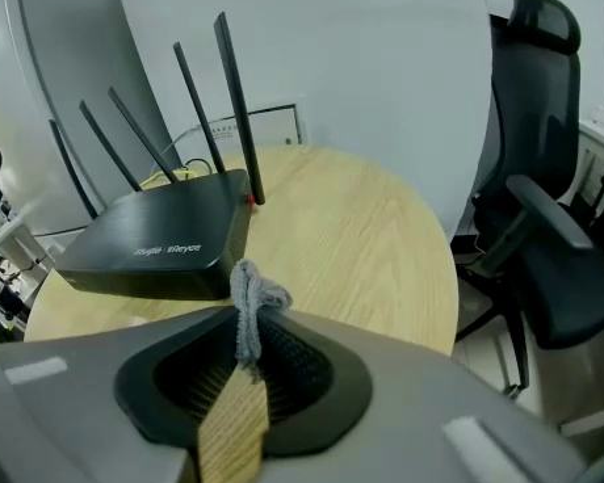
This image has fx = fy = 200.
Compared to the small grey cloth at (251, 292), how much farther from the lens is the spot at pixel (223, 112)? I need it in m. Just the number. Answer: 0.301
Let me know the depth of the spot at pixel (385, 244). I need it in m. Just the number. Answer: 0.180
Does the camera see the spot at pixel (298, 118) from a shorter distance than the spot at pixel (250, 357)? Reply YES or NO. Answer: NO.
